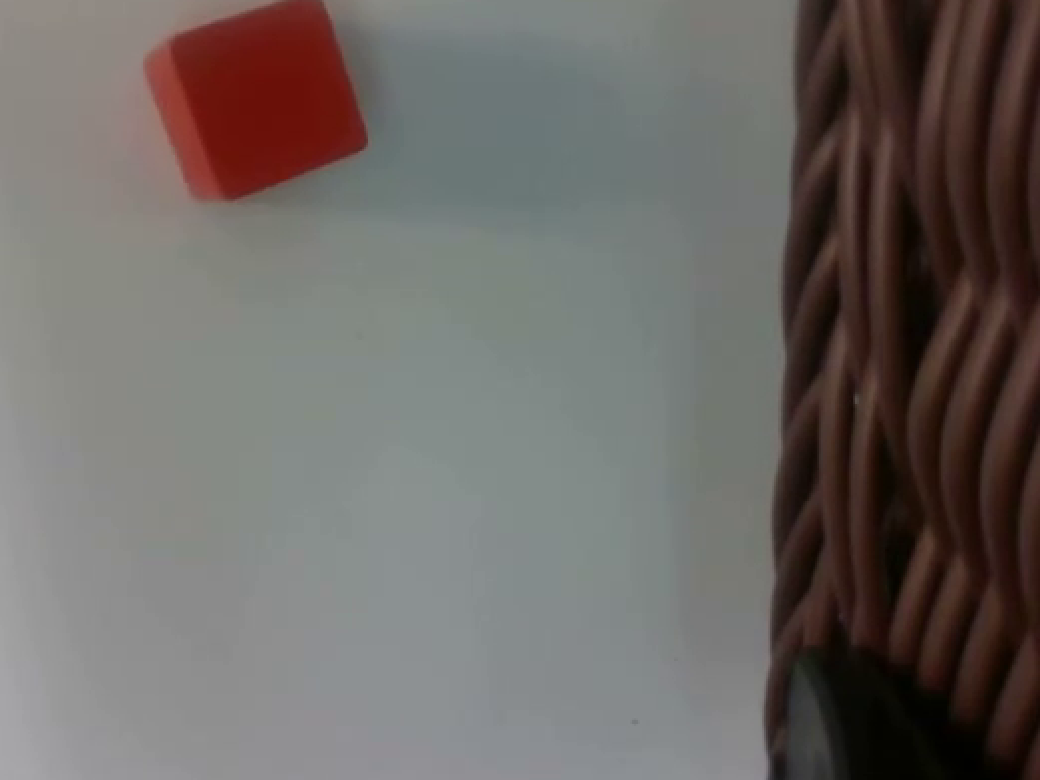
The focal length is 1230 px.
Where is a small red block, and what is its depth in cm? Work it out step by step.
Pixel: (258, 97)
Edge pixels: (166, 131), (344, 67)
Size in the image = sqrt((344 - 166)^2 + (131 - 67)^2) = 189 px
Physical size ≈ 3.6 cm
Depth = focal length * physical size / size in the image = 1230 * 3.6 / 189 = 23.4 cm
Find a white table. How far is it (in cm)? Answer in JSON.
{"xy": [292, 535], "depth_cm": 26.2}
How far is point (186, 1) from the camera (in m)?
0.239
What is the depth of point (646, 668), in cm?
30.3
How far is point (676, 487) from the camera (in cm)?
29.9
